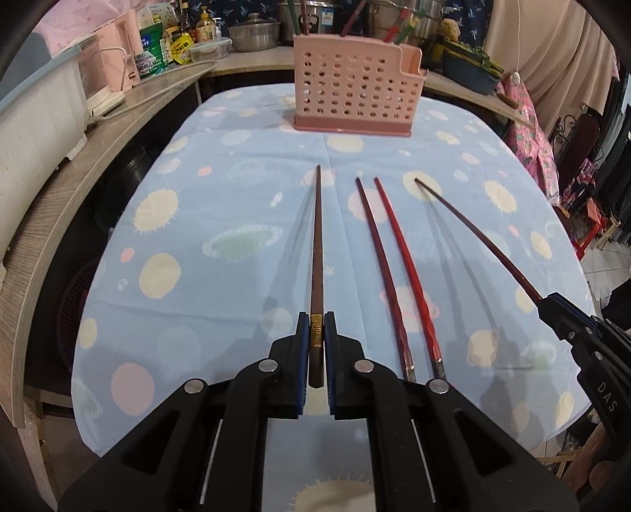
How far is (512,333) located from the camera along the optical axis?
0.553ft

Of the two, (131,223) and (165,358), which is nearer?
(165,358)

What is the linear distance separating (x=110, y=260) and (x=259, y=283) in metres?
0.181

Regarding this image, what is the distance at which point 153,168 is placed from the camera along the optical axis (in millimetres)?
279

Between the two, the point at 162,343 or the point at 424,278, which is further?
the point at 424,278

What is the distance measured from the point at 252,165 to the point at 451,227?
24.0cm

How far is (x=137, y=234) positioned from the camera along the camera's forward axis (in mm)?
215

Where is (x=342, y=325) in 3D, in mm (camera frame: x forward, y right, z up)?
(177, 19, -52)

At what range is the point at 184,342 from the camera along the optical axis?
16.2cm

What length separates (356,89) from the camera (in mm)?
267

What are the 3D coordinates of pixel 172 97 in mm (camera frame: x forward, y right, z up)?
(325, -273, 300)

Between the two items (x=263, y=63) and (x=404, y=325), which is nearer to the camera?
(x=404, y=325)

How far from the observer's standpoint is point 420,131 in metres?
0.346

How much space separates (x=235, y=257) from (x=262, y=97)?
1.238 feet

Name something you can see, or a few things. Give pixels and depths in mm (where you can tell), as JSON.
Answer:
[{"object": "light blue spotted cloth", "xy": [221, 221], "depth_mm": 226}, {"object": "brown chopstick", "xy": [316, 252]}, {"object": "wooden counter", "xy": [98, 158]}, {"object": "pink perforated utensil holder", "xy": [357, 99], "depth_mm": 279}]

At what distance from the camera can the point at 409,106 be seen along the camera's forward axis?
290mm

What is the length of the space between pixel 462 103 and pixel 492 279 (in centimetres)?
67.6

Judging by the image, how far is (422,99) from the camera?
458mm
